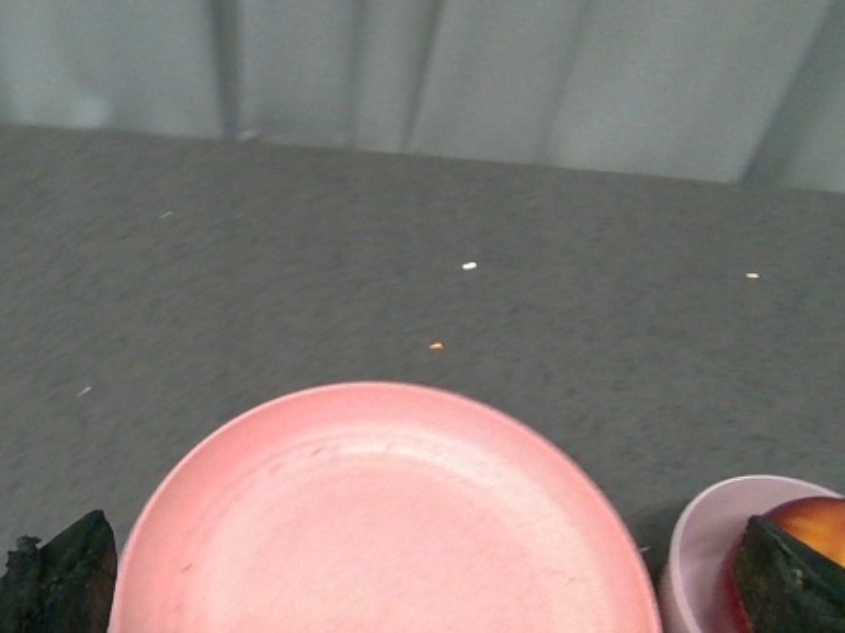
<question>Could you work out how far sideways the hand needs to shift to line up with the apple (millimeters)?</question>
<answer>188 millimeters right</answer>
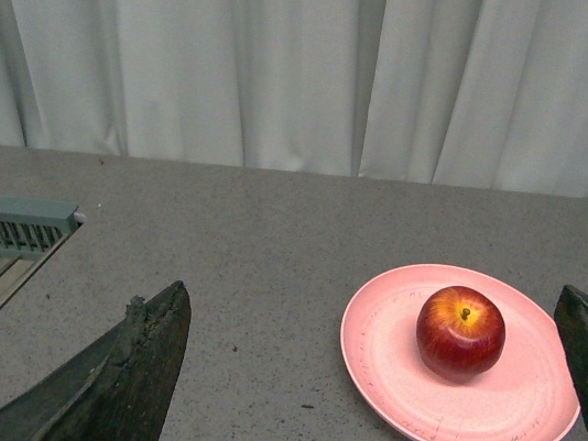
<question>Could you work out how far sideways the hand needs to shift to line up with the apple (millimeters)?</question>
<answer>105 millimeters right</answer>
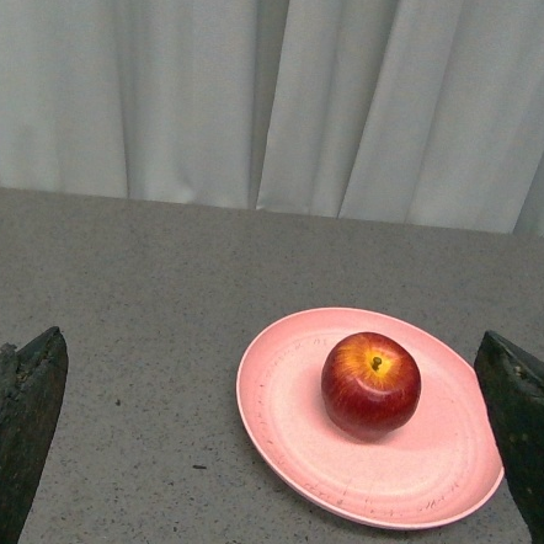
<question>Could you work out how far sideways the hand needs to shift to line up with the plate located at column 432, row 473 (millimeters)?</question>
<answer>158 millimeters right</answer>
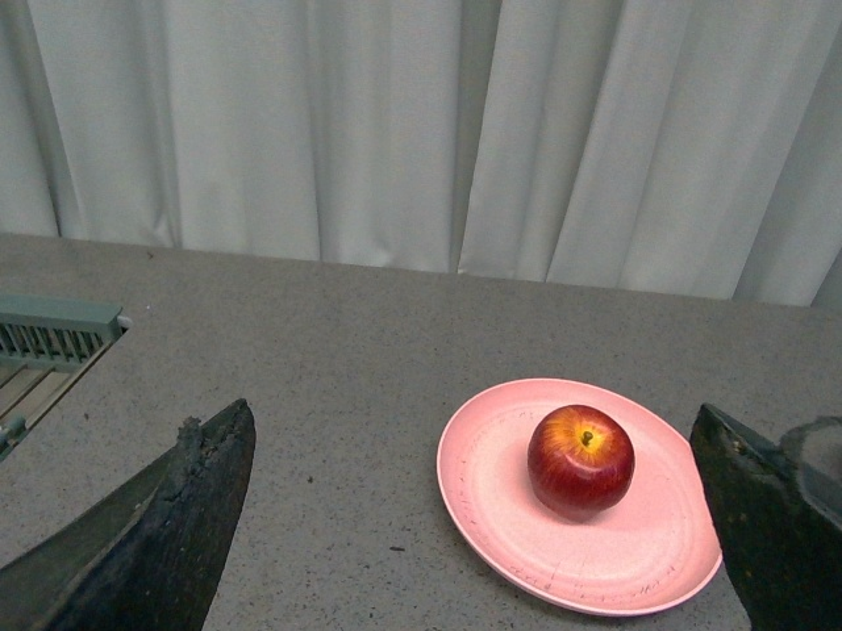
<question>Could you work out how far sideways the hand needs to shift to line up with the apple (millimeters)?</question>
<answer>107 millimeters right</answer>
